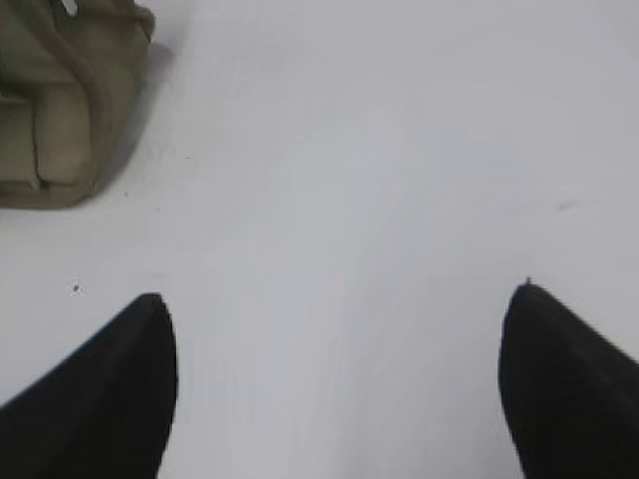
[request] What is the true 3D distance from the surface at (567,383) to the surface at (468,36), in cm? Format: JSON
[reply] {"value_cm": 40.7}
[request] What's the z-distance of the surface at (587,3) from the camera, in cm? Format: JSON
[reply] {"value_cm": 46.3}
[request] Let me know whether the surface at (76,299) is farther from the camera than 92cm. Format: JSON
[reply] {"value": false}
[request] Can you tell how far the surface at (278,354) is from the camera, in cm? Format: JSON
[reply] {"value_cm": 36.2}
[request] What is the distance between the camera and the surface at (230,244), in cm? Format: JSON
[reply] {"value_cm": 39.5}
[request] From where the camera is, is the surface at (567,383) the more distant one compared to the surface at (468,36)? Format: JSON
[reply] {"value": false}
